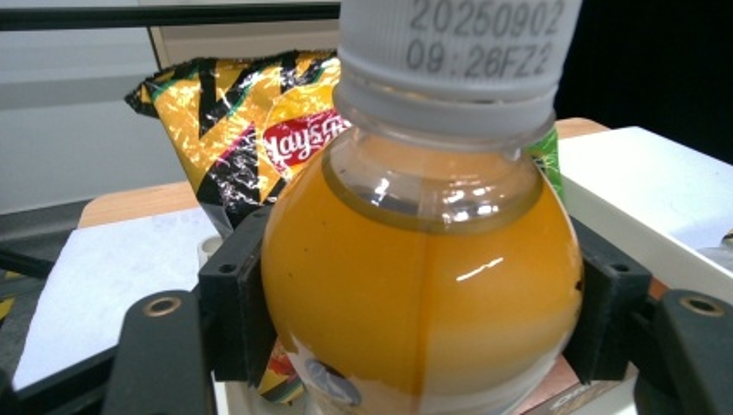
(1) Estimate how far from the lens the spot at pixel (49, 57) is. In inches, please. Tell me briefly.
Solution: 41.0 inches or so.
(2) The spot at pixel (554, 63): more than 0.9 inches from the lens or not?
Solution: yes
(3) Find the real distance, not the image one, between the spot at pixel (676, 99) and the spot at pixel (241, 128). In inches, please. Tell me briefly.
Solution: About 58.9 inches apart.
(4) depth check: the spot at pixel (241, 128) beyond the spot at pixel (47, 125)?
Solution: no
(5) Do you think the spot at pixel (14, 97) or the spot at pixel (180, 82) is closer to the camera? Answer in a sentence.
Solution: The nearer one is the spot at pixel (180, 82).
(6) How far apart, point to point, are the spot at pixel (180, 82) and the spot at pixel (554, 63)? In inches, please. Tell me briefly.
Solution: Roughly 7.1 inches in a straight line.
